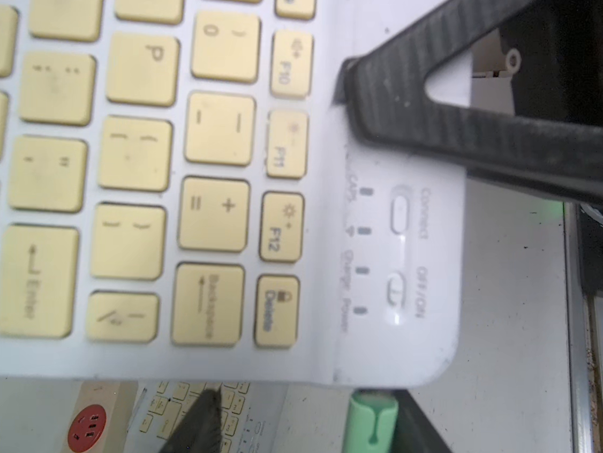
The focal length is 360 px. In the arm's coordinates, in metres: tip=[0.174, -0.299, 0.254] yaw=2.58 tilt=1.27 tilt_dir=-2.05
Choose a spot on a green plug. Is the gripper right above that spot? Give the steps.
Green plug: at (371, 423)
Going straight down, the gripper lands at: (305, 404)
Error right in the image ≈ 0.018 m
Error up in the image ≈ -0.009 m
Image right, in the arm's axes = (cos(yaw), sin(yaw)) = (cos(2.58), sin(2.58)) = (-0.846, 0.533)
Image up, in the arm's axes = (-sin(yaw), cos(yaw)) = (-0.533, -0.846)
Move = error right * image right + error up * image up = 0.018 * (-0.846, 0.533) + (-0.009) * (-0.533, -0.846) = (-0.010, 0.017) m
New position = tip + move = (0.174, -0.299) + (-0.010, 0.017) = (0.164, -0.282) m
Distance to move = sqrt((-0.010)^2 + 0.017^2) = 0.01972 m
Lined up (within 0.02 m)? 0.01972 < 0.02, so yes
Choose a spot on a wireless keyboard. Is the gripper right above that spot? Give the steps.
Wireless keyboard: at (63, 119)
Going straight down, the gripper lands at: (305, 404)
Error right in the image ≈ -0.031 m
Error up in the image ≈ 0.032 m
Image right, in the arm's axes = (cos(yaw), sin(yaw)) = (cos(2.58), sin(2.58)) = (-0.846, 0.533)
Image up, in the arm's axes = (-sin(yaw), cos(yaw)) = (-0.533, -0.846)
Move = error right * image right + error up * image up = -0.031 * (-0.846, 0.533) + 0.032 * (-0.533, -0.846) = (0.009, -0.044) m
New position = tip + move = (0.174, -0.299) + (0.009, -0.044) = (0.183, -0.343) m
Distance to move = sqrt(0.009^2 + (-0.044)^2) = 0.045 m
Lined up (within 0.02 m)? 0.045 >= 0.02, so no
